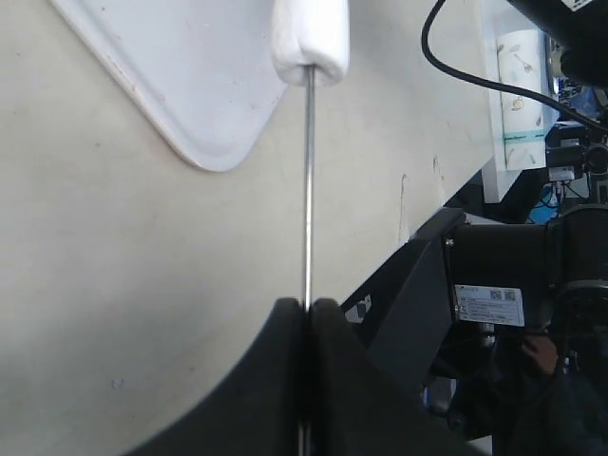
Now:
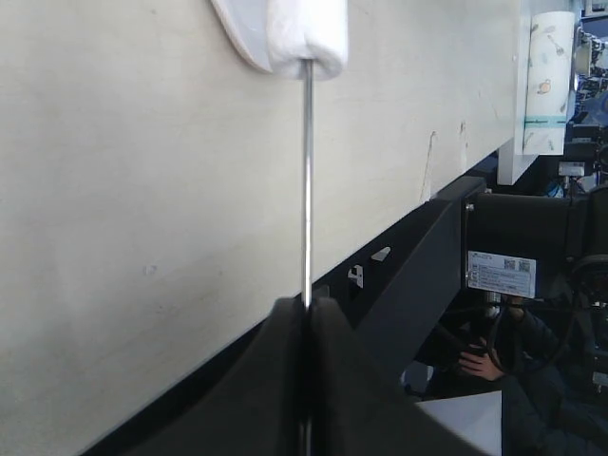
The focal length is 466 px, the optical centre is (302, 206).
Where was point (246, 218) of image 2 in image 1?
[213, 310]
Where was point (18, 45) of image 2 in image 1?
out of view
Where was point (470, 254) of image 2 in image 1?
[457, 287]
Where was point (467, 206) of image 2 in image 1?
[447, 242]
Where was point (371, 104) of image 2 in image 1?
[334, 166]
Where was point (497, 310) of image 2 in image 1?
[492, 339]
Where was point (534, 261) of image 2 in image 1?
[518, 290]
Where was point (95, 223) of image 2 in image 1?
[56, 356]
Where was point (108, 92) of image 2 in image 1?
[59, 231]
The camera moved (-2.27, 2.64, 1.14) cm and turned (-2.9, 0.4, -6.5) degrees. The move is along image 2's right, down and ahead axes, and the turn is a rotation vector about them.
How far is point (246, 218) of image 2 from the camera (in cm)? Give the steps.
Same point in image 1: (213, 310)
Lens distortion: small
Without the rotation = (213, 310) rotated by (2.9, -0.4, 6.5) degrees = (201, 275)
Disparity in y = 275 − 218 = 57 px
Pixels from centre = 275 − 206 = 69 px
Depth = (focal length × move down − pixels from centre × move ahead) ÷ disparity = (466 × 2.64 − 69 × 1.14) ÷ 57 = (1230.24 − 78.66) ÷ 57 = 1151.58 ÷ 57 = 20.2 cm
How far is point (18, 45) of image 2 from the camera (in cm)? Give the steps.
Same point in image 1: out of view, so can't triangulate
Depth ≈ 12.4 cm
